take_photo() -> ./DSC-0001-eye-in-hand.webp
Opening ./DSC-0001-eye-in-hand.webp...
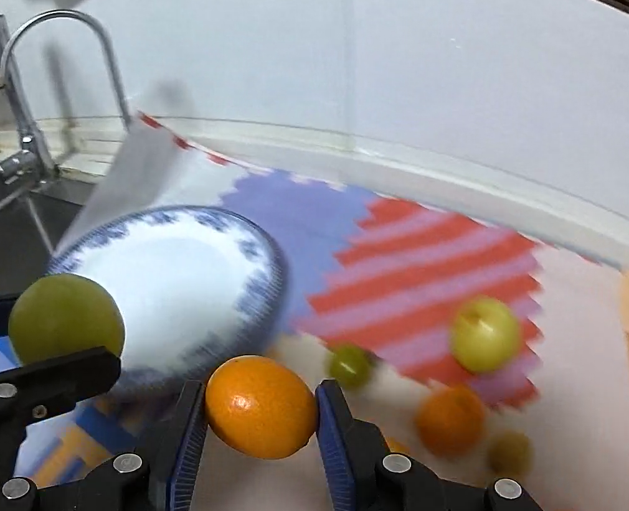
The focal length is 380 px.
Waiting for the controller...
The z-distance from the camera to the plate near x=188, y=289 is 29.3 centimetres.
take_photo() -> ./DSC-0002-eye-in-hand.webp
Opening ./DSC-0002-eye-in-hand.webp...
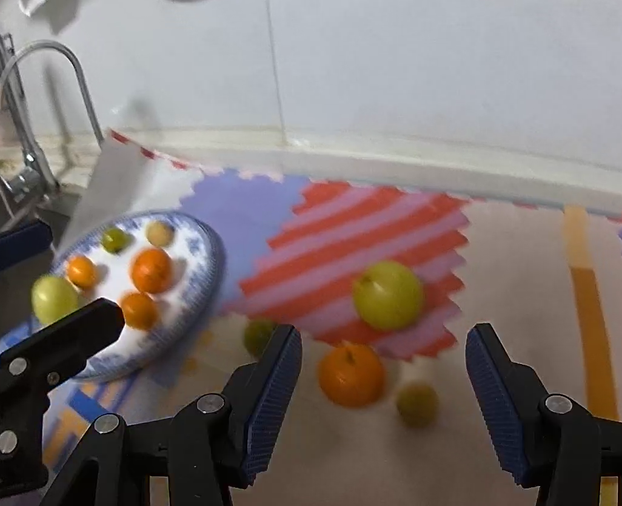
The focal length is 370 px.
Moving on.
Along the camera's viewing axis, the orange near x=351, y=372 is 20.8 centimetres out.
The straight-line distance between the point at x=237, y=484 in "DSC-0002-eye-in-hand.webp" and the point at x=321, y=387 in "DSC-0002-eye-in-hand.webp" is 15.9 centimetres.
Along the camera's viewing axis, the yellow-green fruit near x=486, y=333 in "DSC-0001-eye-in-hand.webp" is 21.3 centimetres out.
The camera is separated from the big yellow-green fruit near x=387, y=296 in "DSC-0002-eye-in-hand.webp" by 23.7 centimetres.
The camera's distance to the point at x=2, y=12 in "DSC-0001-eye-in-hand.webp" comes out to 44.2 centimetres.
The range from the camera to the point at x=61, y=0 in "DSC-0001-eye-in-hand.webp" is 39.4 centimetres.
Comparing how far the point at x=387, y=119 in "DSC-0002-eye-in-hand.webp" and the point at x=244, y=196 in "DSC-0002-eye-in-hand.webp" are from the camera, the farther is the point at x=244, y=196 in "DSC-0002-eye-in-hand.webp".
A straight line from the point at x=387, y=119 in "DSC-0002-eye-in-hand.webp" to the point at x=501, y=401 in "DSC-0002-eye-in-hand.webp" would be 32.6 centimetres long.
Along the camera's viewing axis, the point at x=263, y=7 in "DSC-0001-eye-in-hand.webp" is 32.7 centimetres out.
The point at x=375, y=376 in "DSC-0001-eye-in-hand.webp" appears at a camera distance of 23.7 centimetres.
